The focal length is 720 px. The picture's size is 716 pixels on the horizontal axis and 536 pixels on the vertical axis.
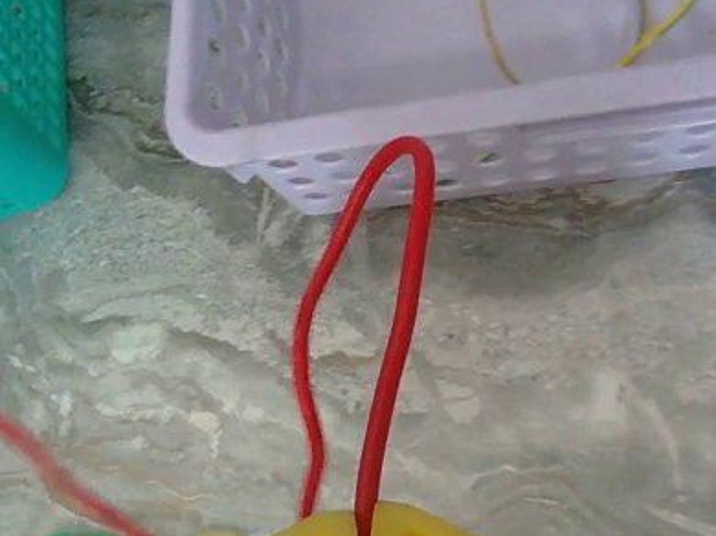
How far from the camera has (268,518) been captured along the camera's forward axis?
0.790 ft

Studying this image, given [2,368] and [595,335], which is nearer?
[595,335]

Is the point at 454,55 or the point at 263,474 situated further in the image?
the point at 454,55

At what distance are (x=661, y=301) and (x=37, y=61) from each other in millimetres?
249

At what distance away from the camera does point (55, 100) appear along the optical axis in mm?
297

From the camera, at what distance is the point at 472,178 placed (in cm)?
22.7

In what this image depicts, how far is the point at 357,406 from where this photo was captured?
0.244 meters

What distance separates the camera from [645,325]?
22.5 cm

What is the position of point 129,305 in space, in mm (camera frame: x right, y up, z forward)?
(-89, -15, 280)

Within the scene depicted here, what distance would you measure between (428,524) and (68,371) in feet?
0.747

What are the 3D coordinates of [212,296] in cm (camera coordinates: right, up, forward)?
(-5.5, -1.1, 27.1)

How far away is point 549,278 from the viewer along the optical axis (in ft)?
0.780

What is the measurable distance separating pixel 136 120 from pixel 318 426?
15.4cm

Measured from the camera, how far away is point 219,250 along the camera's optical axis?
0.903 feet

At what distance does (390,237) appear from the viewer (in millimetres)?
257

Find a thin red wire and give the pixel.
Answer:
[399, 312]

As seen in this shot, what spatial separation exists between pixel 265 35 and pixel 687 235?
0.518 feet

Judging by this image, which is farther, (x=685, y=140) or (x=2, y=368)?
(x=2, y=368)
